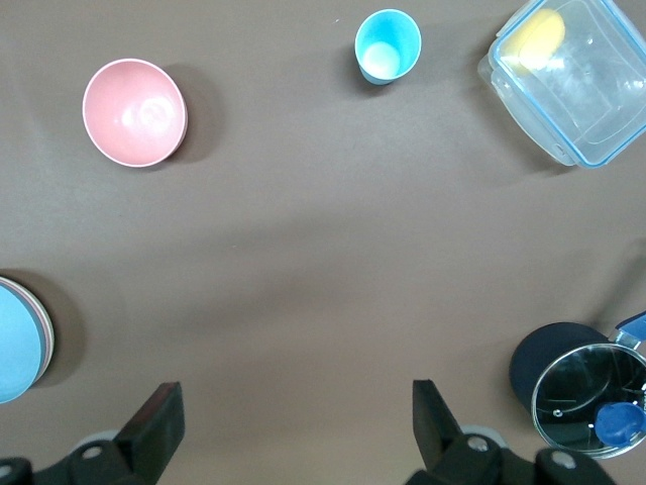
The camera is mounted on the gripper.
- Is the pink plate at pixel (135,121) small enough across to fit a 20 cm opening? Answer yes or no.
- yes
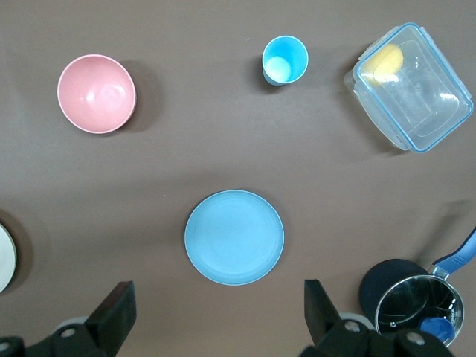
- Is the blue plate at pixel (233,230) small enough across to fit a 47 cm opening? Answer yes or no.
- yes
